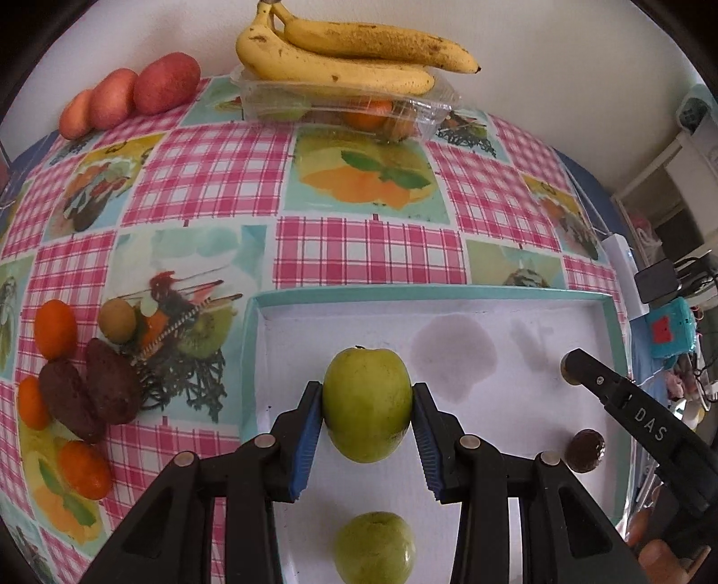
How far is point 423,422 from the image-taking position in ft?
0.291

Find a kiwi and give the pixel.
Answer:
[117,321]

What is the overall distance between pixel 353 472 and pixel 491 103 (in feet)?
1.486

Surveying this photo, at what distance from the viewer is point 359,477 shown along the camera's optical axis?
0.125 meters

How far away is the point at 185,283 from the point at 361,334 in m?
0.108

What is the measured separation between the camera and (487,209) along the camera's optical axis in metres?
0.199

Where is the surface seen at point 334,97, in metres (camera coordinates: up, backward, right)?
(0.160, -0.155, -0.021)

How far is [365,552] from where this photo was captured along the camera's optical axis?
0.084 m

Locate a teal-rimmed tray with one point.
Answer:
[426, 294]

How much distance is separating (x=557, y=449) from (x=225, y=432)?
22.5 cm

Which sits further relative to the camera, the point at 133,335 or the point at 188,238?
the point at 188,238

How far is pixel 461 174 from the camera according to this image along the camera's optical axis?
211mm

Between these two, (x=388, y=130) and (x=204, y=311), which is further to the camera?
(x=388, y=130)

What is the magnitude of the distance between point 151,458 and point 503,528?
0.164 m

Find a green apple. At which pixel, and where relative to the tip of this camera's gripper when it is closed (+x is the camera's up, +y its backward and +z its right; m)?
(367,400), offset (0.004, 0.034, 0.002)

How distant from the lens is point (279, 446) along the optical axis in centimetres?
7.2

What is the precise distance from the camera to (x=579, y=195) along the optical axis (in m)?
0.285

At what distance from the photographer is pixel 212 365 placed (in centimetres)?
12.9

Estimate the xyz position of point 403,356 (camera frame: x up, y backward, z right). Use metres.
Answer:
(-0.022, -0.150, 0.022)

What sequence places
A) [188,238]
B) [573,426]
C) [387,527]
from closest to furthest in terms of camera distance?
[387,527], [188,238], [573,426]
